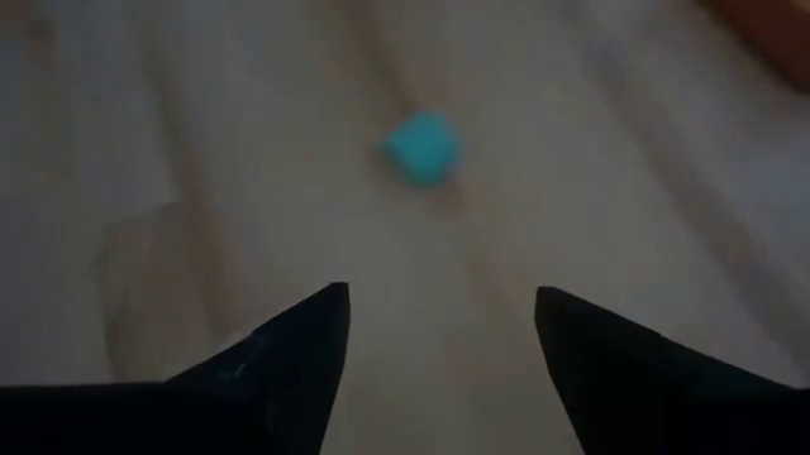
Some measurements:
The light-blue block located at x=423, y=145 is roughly 3.6 centimeters across.
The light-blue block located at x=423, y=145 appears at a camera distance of 21.8 centimeters.
